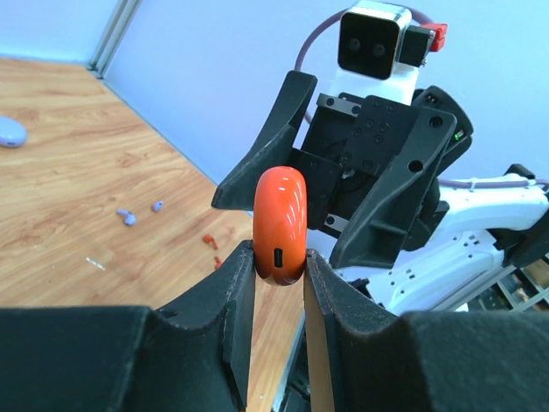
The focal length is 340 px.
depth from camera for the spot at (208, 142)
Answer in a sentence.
The spot at (208, 142) has a depth from the camera of 854 mm.
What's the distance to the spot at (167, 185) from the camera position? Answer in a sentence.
Seen from the camera, the spot at (167, 185) lies at a depth of 653 mm.
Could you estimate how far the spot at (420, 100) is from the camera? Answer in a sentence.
Measured from the camera, the spot at (420, 100) is 278 mm away.
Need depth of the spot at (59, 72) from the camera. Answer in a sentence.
From the viewpoint of this photo, the spot at (59, 72) is 693 mm away.
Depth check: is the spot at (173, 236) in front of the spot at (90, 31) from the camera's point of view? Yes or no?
yes
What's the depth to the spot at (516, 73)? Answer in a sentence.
In camera coordinates, the spot at (516, 73) has a depth of 642 mm.
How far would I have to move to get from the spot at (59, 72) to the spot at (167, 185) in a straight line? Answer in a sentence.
The distance from the spot at (59, 72) to the spot at (167, 185) is 329 mm.
